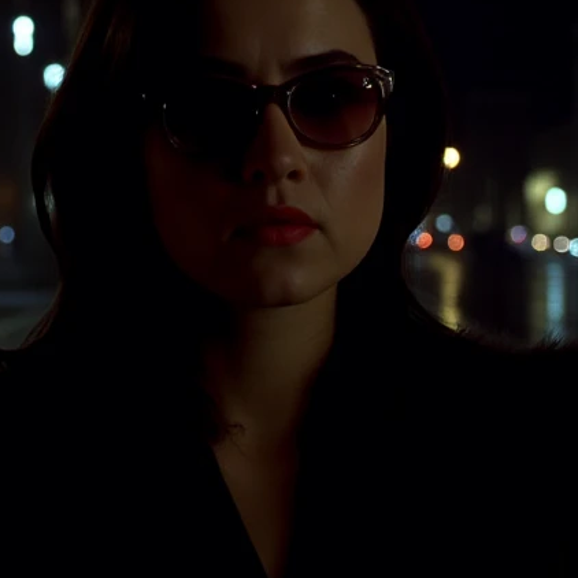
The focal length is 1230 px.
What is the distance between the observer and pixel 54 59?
3460cm

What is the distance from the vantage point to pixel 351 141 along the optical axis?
1.57 m

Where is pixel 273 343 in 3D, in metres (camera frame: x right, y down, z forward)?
(-0.02, 0.07, 1.71)

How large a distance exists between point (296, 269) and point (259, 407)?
29cm

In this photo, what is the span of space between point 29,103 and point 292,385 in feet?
130

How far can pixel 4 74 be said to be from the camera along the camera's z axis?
4438 cm

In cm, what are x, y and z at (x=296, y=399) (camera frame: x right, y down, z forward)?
(1, 15, 175)

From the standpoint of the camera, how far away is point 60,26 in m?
34.7

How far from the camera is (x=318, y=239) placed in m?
1.54

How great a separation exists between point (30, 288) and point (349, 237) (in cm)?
2977

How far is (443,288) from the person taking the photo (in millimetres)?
33972

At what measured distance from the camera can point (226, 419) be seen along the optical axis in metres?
1.73

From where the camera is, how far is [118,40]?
1673 millimetres

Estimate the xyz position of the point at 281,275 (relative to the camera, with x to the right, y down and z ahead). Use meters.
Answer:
(-0.01, -0.02, 1.52)

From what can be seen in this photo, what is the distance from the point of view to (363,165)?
161 cm
